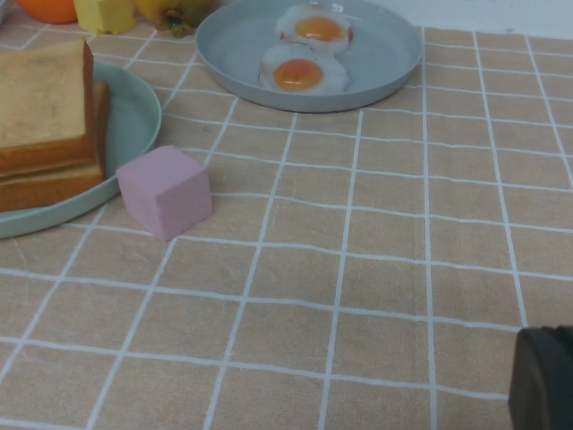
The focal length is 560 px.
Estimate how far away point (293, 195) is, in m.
0.35
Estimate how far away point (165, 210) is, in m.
0.30
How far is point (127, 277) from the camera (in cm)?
29.7
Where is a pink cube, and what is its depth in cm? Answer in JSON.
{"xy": [162, 179], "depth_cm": 30.3}
